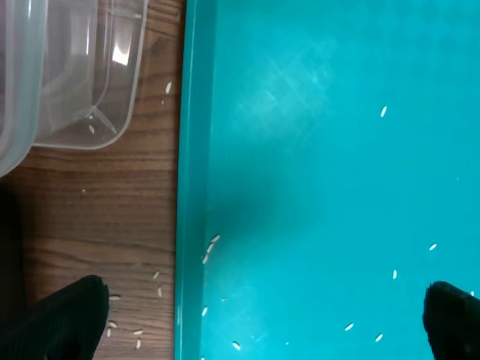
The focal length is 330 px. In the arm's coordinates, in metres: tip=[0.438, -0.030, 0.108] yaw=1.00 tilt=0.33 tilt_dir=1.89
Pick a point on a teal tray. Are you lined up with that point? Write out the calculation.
Teal tray: at (348, 145)
Going straight down, the gripper lands at: (227, 196)
Error right in the picture ≈ 0.077 m
Error up in the picture ≈ 0.030 m
Picture right, in the arm's axes = (cos(yaw), sin(yaw)) = (cos(1.00), sin(1.00)) = (0.540, 0.841)
Picture up, in the arm's axes = (-sin(yaw), cos(yaw)) = (-0.841, 0.540)
Move = error right × picture right + error up × picture up = 0.077 × (0.540, 0.841) + 0.030 × (-0.841, 0.540) = (0.016, 0.081) m
Goal = tip + move = (0.438, -0.030) + (0.016, 0.081) = (0.454, 0.051) m
Length of the move = √(0.016² + 0.081²) = 0.083 m
Lined up (within 0.02 m)? 0.083 ≥ 0.02, so no
